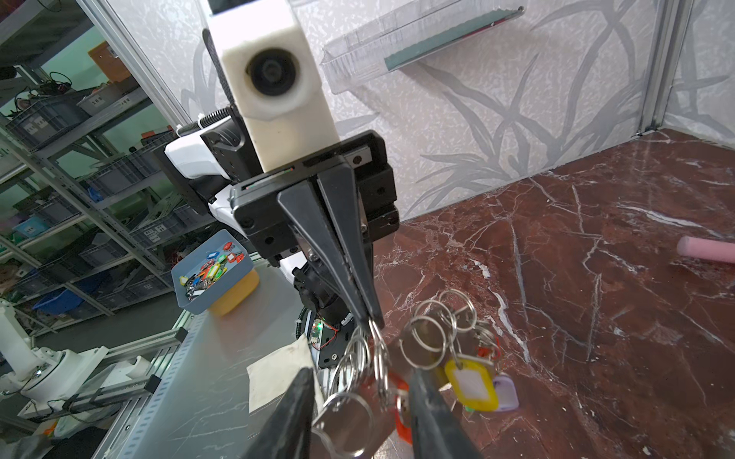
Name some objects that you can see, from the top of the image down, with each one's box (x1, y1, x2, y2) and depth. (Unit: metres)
1. gray storage crate: [77, 83, 123, 116]; 1.727 m
2. gray storage crate: [87, 158, 144, 198]; 2.001 m
3. gray storage crate: [35, 195, 81, 227]; 2.171 m
4. blue plastic bin: [171, 229, 254, 314]; 0.789 m
5. yellow plastic container: [208, 269, 260, 317]; 0.676 m

